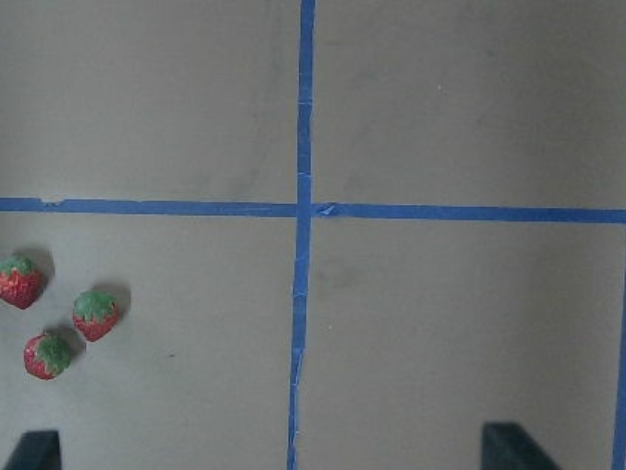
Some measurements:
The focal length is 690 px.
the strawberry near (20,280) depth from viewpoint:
48 cm.
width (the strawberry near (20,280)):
4 cm.
